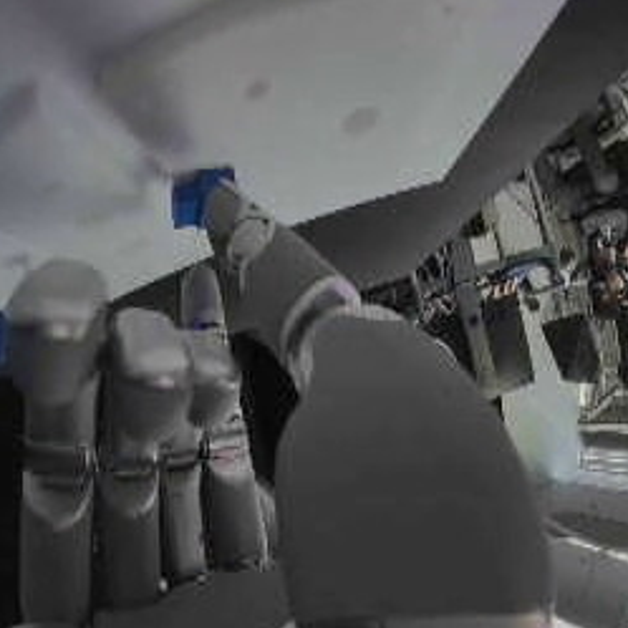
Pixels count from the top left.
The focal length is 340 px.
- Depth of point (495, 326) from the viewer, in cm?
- Its depth is about 139.7 cm.
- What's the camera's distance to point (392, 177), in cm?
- Maybe 21.8 cm.
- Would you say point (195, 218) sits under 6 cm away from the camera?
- No
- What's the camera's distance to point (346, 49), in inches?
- Close to 3.9 in.
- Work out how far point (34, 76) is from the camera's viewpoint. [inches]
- 2.5 in or so.
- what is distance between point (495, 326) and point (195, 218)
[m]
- Best guess: 1.517 m.
